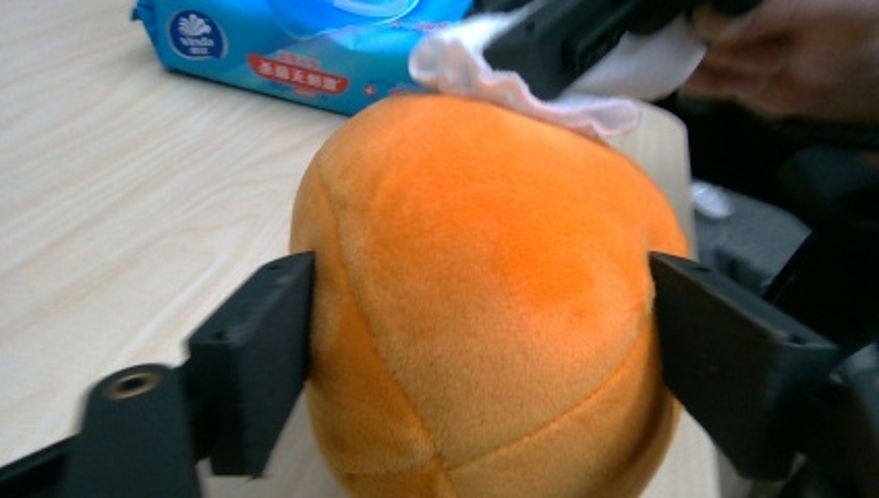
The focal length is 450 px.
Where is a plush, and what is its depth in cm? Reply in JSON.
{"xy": [479, 223], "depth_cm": 7.6}
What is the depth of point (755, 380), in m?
0.07
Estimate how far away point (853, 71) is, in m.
0.17
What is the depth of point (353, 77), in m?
0.27
